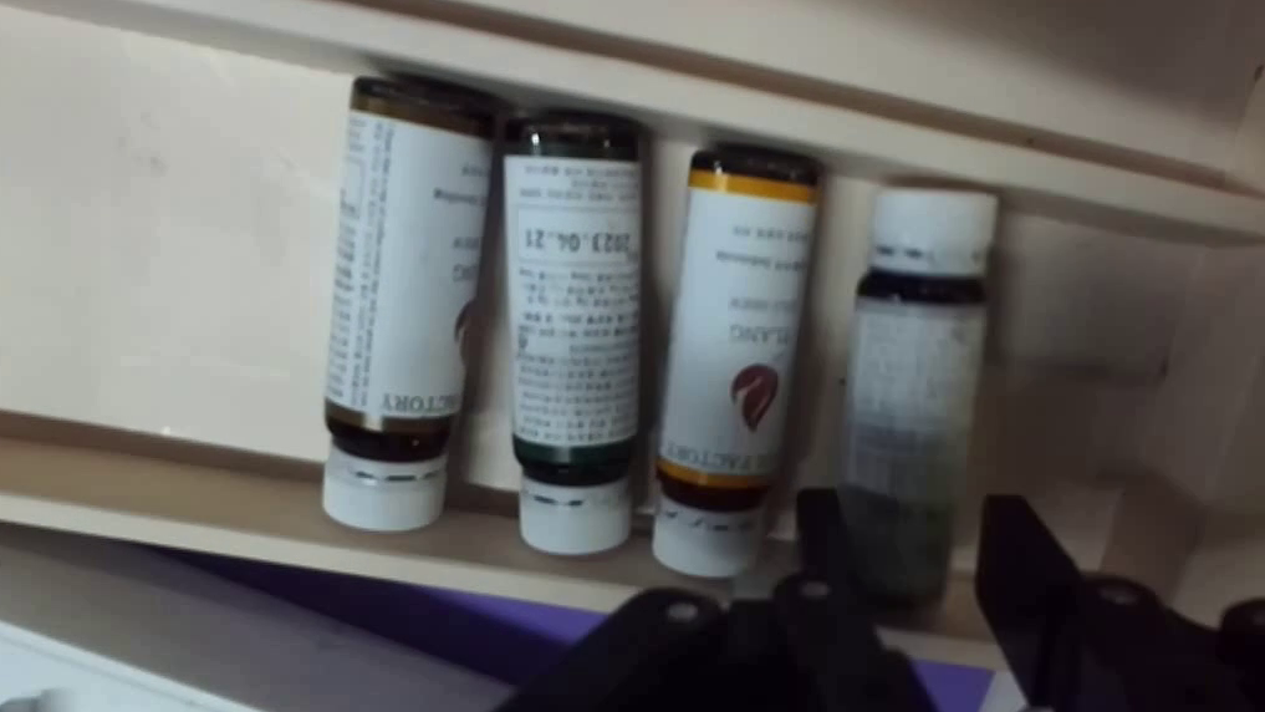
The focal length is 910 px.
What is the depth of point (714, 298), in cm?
16.1
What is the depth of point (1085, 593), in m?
0.13
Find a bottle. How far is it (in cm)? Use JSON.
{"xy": [916, 359], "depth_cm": 16.1}
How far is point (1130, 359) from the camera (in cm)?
19.1
